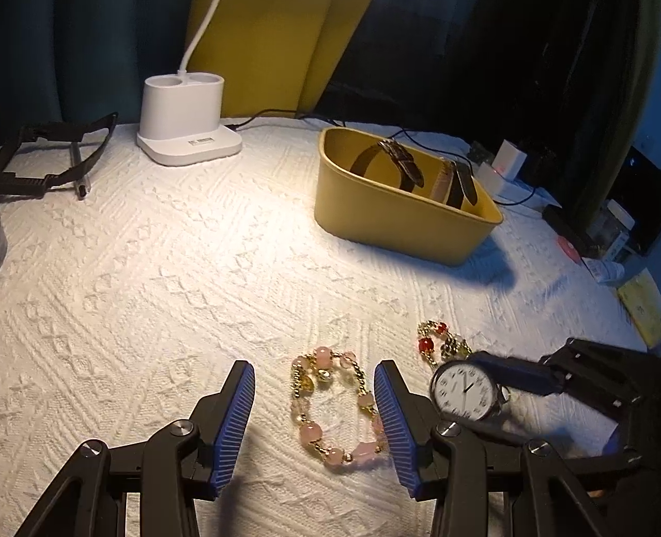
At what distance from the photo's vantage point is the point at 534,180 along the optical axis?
0.48 m

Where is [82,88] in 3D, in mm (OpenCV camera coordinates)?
(-288, -220, 246)

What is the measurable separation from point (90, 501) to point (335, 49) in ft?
1.64

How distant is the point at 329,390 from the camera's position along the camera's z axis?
0.491ft

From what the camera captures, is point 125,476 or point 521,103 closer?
point 125,476

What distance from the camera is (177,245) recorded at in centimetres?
19.0

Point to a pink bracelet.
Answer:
[336,409]

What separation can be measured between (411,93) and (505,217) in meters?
0.30

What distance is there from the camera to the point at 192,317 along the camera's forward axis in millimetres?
156

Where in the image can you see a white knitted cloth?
(121, 308)

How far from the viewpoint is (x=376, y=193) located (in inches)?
8.39

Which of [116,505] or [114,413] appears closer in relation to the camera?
[116,505]

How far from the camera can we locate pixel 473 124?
27.78 inches

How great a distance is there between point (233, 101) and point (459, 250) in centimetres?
33.7

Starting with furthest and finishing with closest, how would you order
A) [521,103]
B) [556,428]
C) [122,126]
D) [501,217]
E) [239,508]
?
[521,103], [122,126], [501,217], [556,428], [239,508]

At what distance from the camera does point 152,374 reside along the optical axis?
0.12 metres

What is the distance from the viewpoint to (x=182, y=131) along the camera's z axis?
0.28 meters

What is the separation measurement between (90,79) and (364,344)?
1.333 feet

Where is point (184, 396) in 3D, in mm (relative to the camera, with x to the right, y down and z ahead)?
(-65, 57, 124)
